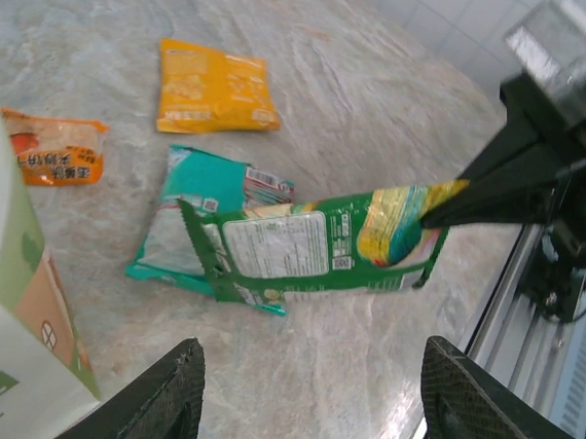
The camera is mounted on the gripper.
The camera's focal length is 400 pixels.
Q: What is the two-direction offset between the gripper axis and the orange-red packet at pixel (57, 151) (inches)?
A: Shift 9.0 in left and 1.5 in down.
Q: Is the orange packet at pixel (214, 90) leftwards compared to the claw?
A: yes
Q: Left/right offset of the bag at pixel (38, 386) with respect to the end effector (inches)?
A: It comes to 5.5 in left.
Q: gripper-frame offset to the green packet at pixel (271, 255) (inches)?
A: It's 0.9 in left, 2.3 in down and 5.4 in forward.
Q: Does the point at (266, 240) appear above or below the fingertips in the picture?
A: In the picture, the point at (266, 240) is above the fingertips.
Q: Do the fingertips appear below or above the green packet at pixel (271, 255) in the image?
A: The fingertips appear below the green packet at pixel (271, 255) in the image.
